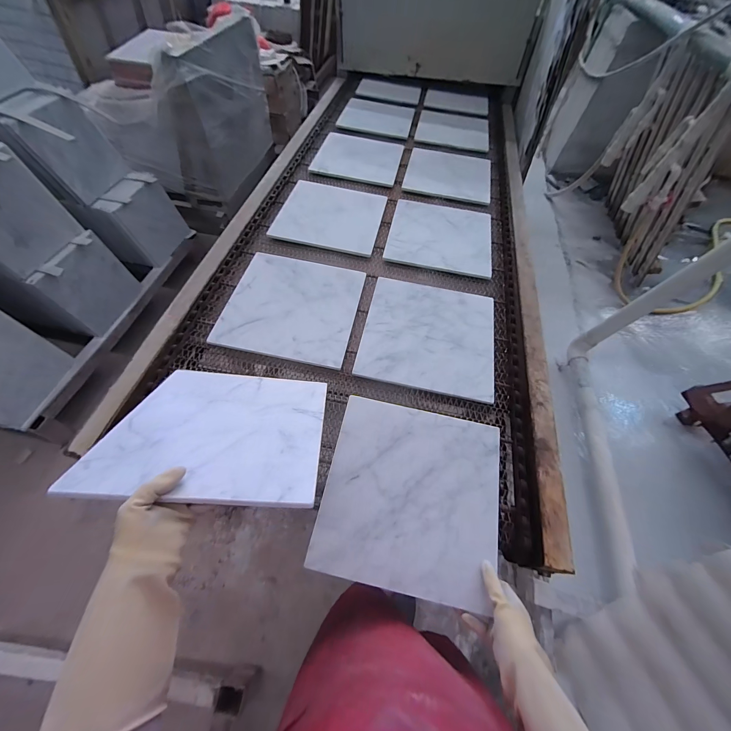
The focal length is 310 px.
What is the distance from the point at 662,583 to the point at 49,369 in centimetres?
218.1

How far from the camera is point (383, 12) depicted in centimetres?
132.1

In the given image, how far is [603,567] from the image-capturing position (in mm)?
1064

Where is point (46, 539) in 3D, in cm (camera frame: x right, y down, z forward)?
(-114.2, 62.3, 110.4)

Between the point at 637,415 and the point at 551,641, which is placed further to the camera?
the point at 637,415

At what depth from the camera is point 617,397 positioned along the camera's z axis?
158.9cm

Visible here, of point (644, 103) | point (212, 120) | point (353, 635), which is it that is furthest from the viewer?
point (644, 103)

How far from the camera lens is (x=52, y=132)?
114.6 cm

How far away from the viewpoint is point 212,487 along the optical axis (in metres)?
0.385

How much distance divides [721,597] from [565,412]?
79.5cm

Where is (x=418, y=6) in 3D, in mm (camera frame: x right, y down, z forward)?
(221, -1497, 1287)

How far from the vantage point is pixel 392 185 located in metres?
1.059

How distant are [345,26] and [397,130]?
0.602 metres

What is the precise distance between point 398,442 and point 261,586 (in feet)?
2.824

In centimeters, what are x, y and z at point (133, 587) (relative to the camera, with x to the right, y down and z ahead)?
(-23.3, 22.3, 31.0)

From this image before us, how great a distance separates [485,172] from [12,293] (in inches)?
66.53

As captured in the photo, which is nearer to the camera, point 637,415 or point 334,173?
point 334,173

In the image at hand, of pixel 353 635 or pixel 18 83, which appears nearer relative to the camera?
pixel 353 635

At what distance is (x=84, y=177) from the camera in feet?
4.199

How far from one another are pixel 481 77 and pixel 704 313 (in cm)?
182.7

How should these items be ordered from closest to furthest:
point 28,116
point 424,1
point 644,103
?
point 28,116, point 424,1, point 644,103

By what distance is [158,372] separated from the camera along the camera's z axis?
63.5cm

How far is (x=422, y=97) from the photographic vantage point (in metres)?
1.445
